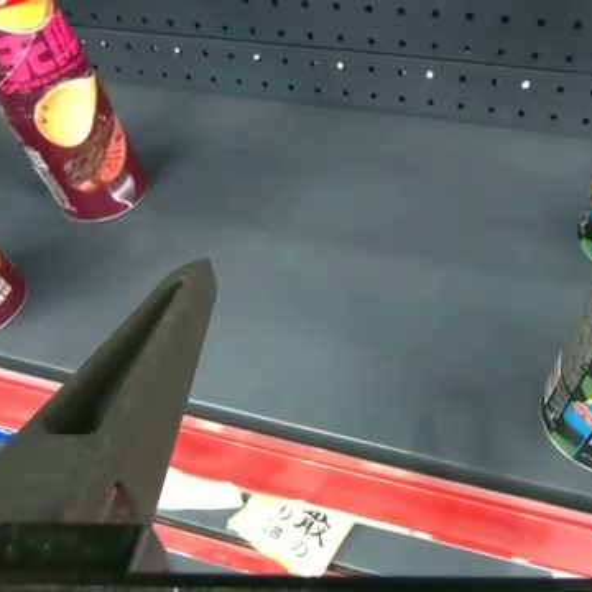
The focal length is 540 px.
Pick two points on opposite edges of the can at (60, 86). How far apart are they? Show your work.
Actual span ≈ 5.7 cm
Endpoints: (6, 120), (92, 67)
Span in pixels = sqrt((92 - 6)^2 + (120 - 67)^2) = 101 px
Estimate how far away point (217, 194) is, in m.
0.397
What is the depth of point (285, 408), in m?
0.284
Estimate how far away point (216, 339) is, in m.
0.314
